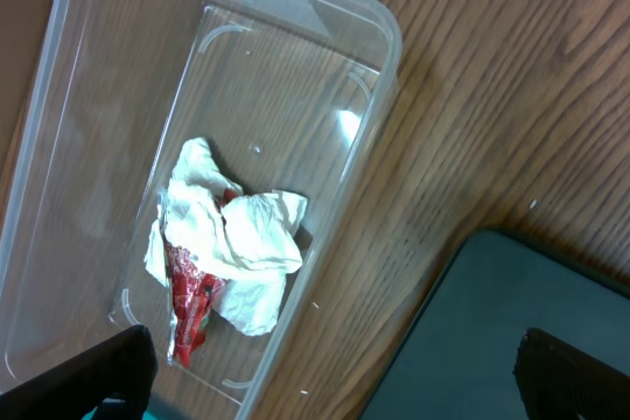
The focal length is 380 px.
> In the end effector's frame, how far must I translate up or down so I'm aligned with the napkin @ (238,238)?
down by 2.2 inches
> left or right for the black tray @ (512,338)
right
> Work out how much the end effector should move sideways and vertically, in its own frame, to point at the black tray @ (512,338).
right by 4.7 inches and down by 4.5 inches
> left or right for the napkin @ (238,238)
left
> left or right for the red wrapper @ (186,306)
left
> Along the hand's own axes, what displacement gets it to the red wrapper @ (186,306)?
left by 4.4 inches, down by 4.4 inches and forward by 6.0 inches
